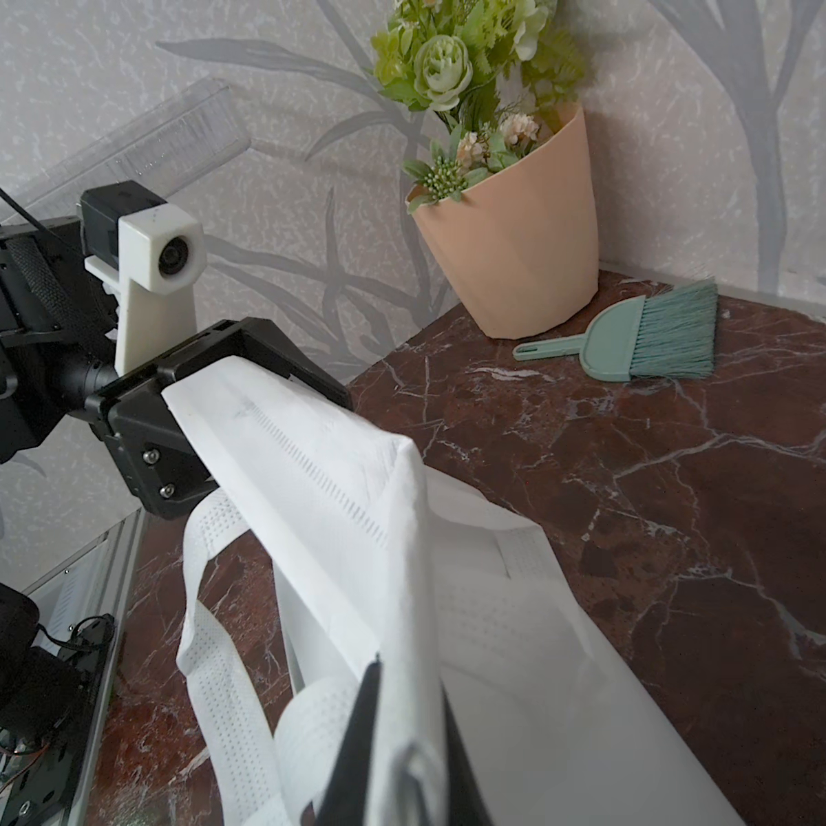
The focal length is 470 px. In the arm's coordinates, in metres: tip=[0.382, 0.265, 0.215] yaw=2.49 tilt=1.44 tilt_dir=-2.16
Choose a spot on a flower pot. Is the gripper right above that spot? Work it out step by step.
Flower pot: at (511, 242)
Spot straight below the gripper: (401, 681)
Error right in the image ≈ 0.082 m
Error up in the image ≈ 0.431 m
Image right, in the arm's axes = (cos(yaw), sin(yaw)) = (cos(2.49), sin(2.49)) = (-0.795, 0.606)
Image up, in the arm's axes = (-sin(yaw), cos(yaw)) = (-0.606, -0.795)
Move = error right · image right + error up · image up = 0.082 · (-0.795, 0.606) + 0.431 · (-0.606, -0.795) = (-0.326, -0.293) m
Goal = tip + move = (0.382, 0.265) + (-0.326, -0.293) = (0.056, -0.028) m
Distance to move = √((-0.326)² + (-0.293)²) = 0.438 m
Lined up (within 0.02 m)? 0.438 ≥ 0.02, so no
